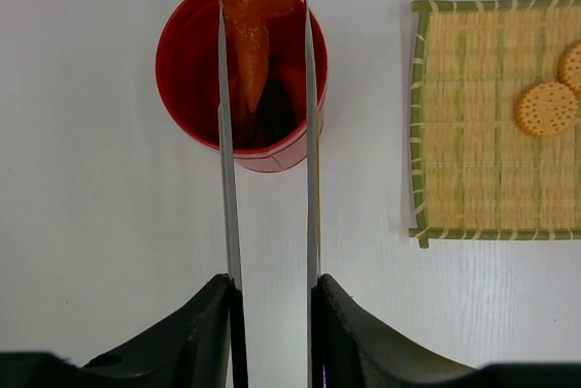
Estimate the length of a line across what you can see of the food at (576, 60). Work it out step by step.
Actual span ~ 4.3 cm
Opposite edges: (576, 42), (576, 94)
Apparent span = 94 - 42 = 52 px
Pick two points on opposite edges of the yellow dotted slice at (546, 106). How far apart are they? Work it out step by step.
Actual span ~ 4.6 cm
Opposite edges: (546, 83), (546, 136)
Apparent span = 136 - 83 = 53 px
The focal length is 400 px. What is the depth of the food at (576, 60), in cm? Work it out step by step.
Distance from the camera = focal length * actual span / apparent span = 400 * 4.3 / 52 = 33.1 cm
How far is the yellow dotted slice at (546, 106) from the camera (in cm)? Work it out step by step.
Distance from the camera = focal length * actual span / apparent span = 400 * 4.6 / 53 = 34.7 cm
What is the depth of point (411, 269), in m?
0.384
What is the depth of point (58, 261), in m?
0.425
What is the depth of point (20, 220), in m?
0.427
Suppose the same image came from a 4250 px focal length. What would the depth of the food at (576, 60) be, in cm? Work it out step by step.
Distance from the camera = focal length * actual span / apparent span = 4250 * 4.3 / 52 = 351.4 cm
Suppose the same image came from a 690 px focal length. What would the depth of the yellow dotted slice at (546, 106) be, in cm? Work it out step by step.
Distance from the camera = focal length * actual span / apparent span = 690 * 4.6 / 53 = 59.9 cm
